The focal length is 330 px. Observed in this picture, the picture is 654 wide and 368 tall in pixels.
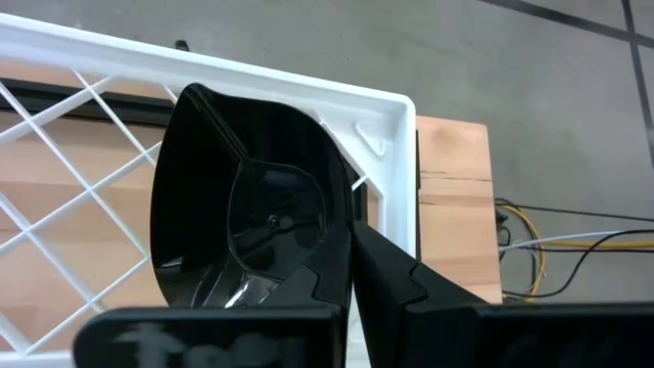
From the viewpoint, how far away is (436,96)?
144.2 centimetres

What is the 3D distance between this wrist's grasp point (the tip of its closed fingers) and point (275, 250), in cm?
4.2

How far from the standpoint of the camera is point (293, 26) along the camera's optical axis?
4.215 feet

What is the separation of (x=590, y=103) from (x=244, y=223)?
7.217ft

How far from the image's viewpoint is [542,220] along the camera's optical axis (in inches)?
59.08

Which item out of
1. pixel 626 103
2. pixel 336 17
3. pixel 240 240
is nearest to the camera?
pixel 240 240

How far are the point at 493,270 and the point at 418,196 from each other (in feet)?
0.408

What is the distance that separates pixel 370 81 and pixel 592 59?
140.3 cm

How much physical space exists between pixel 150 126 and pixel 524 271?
1565mm

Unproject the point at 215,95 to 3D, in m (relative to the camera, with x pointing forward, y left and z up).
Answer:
(0.137, 0.045, 0.036)

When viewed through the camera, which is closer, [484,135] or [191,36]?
[484,135]

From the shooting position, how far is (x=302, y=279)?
0.068 meters

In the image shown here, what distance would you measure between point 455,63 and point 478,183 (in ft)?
4.332

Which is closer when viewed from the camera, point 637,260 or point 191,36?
point 191,36

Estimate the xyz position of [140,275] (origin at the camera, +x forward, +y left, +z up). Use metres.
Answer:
(0.261, 0.146, -0.073)

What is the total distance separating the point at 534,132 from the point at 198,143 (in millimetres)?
1805

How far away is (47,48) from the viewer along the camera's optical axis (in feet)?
0.433

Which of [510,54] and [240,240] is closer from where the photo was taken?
[240,240]

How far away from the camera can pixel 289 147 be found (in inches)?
5.44

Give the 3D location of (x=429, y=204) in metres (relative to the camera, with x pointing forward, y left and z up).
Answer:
(0.343, -0.107, -0.023)

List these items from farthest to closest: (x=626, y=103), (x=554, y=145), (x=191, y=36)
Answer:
1. (x=626, y=103)
2. (x=554, y=145)
3. (x=191, y=36)

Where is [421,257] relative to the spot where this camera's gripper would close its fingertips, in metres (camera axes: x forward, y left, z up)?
(0.220, -0.084, -0.055)

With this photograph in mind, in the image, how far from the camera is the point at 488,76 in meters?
1.560

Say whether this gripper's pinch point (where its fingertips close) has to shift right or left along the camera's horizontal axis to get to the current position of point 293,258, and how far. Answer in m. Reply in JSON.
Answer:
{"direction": "left", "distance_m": 0.023}

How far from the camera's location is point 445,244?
344 millimetres

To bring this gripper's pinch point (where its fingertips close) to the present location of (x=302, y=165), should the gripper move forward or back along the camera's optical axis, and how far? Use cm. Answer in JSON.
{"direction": "forward", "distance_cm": 2.9}

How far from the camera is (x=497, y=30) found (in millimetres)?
1634
